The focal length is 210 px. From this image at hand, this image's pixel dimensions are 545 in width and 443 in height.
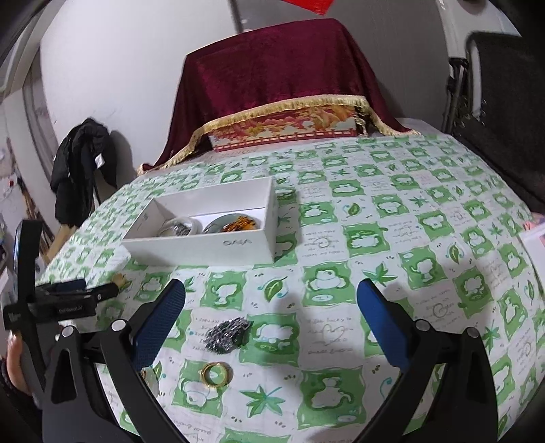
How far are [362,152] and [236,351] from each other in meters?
0.372

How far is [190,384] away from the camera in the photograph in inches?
4.56

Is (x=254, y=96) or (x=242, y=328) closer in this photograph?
(x=242, y=328)

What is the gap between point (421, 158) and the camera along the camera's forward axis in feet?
1.009

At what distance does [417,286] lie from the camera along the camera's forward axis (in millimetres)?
141

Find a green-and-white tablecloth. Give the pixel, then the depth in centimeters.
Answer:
(375, 218), 21.6 centimeters

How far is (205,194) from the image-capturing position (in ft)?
0.878

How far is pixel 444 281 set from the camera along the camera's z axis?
0.438ft

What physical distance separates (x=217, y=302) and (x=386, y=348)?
0.148m

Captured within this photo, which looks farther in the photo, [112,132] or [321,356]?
[112,132]

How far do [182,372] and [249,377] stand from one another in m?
0.057

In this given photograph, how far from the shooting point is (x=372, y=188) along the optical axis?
0.850ft

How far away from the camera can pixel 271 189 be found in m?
0.235

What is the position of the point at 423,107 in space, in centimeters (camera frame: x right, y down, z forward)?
(56.5, -42.3, 52.9)

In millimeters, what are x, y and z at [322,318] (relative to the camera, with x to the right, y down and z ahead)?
(40, 74, 145)

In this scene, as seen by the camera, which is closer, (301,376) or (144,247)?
(301,376)

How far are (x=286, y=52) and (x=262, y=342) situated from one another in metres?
0.529

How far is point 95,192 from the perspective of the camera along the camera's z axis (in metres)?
0.793
